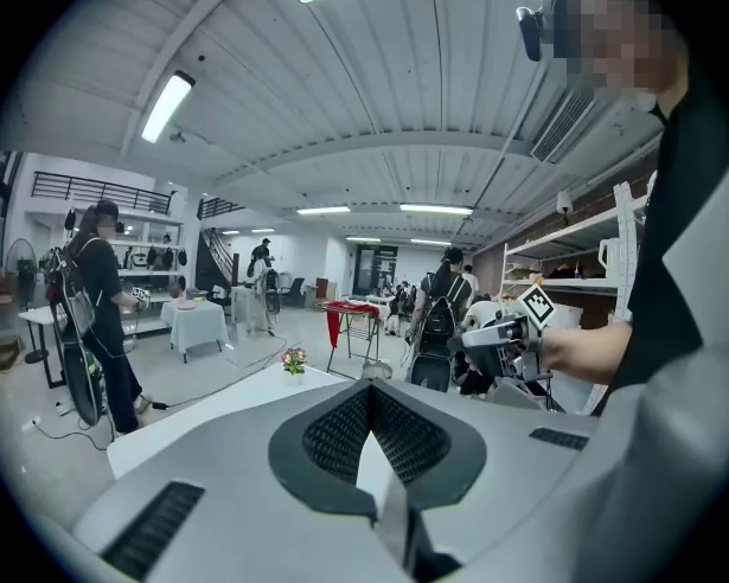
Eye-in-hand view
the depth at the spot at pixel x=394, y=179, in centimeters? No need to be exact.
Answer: The range from the camera to the spot at pixel x=394, y=179 is 274 cm.
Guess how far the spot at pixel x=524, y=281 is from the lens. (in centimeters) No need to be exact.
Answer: Relative to the camera, the spot at pixel x=524, y=281 sits at a depth of 169 cm.
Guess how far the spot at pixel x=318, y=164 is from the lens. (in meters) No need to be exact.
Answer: From the lens, the spot at pixel x=318, y=164 is about 2.45 m away.
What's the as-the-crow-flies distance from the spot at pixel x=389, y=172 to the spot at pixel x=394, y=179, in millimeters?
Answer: The distance from the spot at pixel x=389, y=172 to the spot at pixel x=394, y=179 is 208 mm.
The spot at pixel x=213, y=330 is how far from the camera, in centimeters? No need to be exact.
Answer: The spot at pixel x=213, y=330 sits 197 cm from the camera.
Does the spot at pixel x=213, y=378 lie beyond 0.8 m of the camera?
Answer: yes
